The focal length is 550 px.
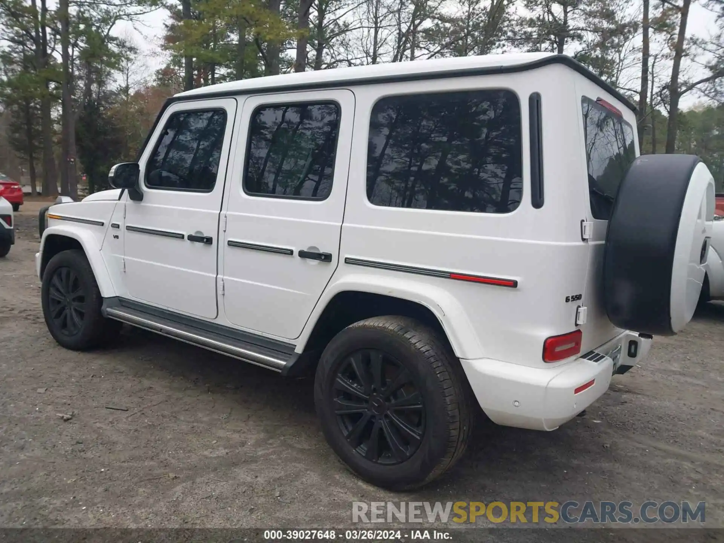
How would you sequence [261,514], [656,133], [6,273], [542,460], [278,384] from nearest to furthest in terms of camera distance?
[261,514], [542,460], [278,384], [6,273], [656,133]

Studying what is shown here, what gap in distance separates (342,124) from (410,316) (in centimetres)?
116

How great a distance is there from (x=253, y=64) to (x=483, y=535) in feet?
51.9

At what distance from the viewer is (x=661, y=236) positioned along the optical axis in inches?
97.2

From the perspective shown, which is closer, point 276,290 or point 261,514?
point 261,514

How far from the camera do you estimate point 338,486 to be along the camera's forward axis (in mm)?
2898

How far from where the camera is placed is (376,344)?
2.80 m

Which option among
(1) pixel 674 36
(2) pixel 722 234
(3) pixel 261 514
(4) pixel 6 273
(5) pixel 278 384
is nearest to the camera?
(3) pixel 261 514

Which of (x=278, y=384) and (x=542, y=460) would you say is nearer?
(x=542, y=460)

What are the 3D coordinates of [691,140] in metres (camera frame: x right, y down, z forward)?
(16.30, -6.47, 27.20)

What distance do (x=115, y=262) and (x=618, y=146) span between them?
146 inches

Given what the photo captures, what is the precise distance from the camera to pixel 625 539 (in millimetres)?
2600

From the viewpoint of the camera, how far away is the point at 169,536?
96.6 inches

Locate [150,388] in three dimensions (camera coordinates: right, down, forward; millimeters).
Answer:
(-1571, 869, 4074)

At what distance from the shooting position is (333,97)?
3.17 m

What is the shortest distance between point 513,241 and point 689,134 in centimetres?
2683

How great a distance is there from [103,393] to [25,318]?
241 cm

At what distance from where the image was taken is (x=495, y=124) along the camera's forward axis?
8.59 feet

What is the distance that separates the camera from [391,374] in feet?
9.37

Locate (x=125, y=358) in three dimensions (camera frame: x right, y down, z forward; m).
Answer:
(-2.01, 0.74, 4.65)

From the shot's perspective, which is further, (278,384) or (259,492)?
(278,384)

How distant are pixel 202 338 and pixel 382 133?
1.78 metres

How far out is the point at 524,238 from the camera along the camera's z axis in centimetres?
247
